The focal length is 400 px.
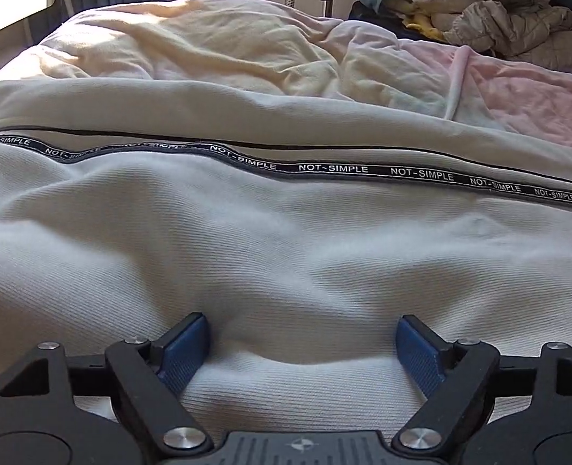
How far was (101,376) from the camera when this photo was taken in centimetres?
9.0

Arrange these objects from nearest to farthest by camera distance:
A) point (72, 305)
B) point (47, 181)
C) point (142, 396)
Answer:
point (142, 396) → point (72, 305) → point (47, 181)

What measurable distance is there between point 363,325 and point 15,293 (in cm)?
13.4

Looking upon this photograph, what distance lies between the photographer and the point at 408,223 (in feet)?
0.666

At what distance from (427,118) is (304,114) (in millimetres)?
85

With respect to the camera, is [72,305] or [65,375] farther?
[72,305]

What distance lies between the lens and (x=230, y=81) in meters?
0.329

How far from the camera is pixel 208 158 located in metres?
0.213

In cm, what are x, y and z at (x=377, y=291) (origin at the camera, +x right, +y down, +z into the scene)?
(3.8, 2.4, 16.4)

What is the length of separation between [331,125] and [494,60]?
371 millimetres

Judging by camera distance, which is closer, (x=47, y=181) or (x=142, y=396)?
(x=142, y=396)

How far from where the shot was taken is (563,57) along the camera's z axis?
0.907 meters

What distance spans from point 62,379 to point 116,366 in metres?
0.014

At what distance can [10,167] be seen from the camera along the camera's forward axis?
0.170 meters

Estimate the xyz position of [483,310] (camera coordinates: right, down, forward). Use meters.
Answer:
(0.087, 0.035, 0.160)

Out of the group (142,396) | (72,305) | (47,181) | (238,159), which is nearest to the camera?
(142,396)

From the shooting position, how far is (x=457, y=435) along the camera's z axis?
0.064m

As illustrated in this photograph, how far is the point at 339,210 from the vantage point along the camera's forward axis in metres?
0.204

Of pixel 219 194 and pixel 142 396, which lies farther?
pixel 219 194

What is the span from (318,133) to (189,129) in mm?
79

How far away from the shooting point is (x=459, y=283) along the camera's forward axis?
6.58 inches

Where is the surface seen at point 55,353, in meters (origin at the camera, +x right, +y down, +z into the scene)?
(-0.058, 0.031, 0.086)

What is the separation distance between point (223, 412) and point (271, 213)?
10.2 centimetres
